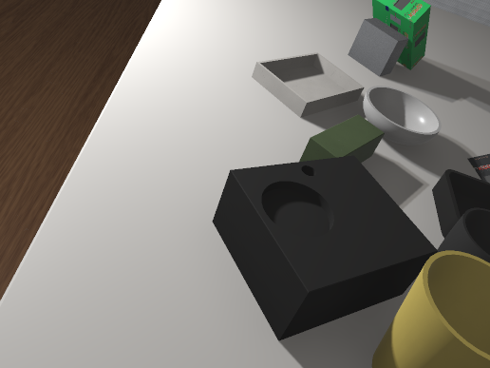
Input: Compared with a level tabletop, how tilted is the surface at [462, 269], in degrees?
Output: 82°.
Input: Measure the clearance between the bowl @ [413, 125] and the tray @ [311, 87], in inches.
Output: 0.7 inches.
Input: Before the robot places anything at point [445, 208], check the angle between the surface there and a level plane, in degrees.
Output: 90°.
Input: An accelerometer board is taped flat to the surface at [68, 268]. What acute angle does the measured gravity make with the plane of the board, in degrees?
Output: 90°.
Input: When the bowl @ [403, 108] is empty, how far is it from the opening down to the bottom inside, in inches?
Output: 1.2 inches.
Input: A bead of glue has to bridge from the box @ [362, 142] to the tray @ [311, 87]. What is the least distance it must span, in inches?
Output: 1.8 inches.
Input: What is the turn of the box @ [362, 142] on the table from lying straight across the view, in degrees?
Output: 47°.
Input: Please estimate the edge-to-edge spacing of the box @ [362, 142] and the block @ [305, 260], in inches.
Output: 0.7 inches.
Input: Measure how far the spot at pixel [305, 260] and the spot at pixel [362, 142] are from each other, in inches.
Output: 7.8 inches.
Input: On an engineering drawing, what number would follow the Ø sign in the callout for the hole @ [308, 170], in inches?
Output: 0.5 inches.
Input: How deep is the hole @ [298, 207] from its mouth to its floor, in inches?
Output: 0.3 inches.
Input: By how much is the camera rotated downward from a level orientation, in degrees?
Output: 39°.
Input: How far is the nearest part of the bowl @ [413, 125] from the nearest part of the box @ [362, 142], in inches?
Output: 0.9 inches.
